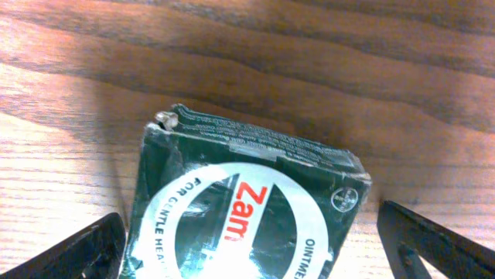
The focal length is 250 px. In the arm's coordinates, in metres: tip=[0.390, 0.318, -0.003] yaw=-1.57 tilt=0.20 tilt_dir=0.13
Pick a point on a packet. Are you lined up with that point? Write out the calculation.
Packet: pixel (251, 194)
Going straight down, the gripper lands at: (244, 230)
Offset right in the image ≈ 0.003 m
Offset up in the image ≈ 0.024 m
Image right, in the arm's axes = (cos(yaw), sin(yaw)) = (cos(-1.57), sin(-1.57)) = (0.001, -1.000)
Image up, in the arm's axes = (-sin(yaw), cos(yaw)) = (1.000, 0.001)
Move = offset right × image right + offset up × image up = 0.003 × (0.001, -1.000) + 0.024 × (1.000, 0.001) = (0.024, -0.003) m
Goal = tip + move = (0.390, 0.318) + (0.024, -0.003) = (0.414, 0.315) m
Distance to move = √(0.024² + (-0.003)²) = 0.024 m
Lined up (within 0.02 m)? 0.024 ≥ 0.02, so no
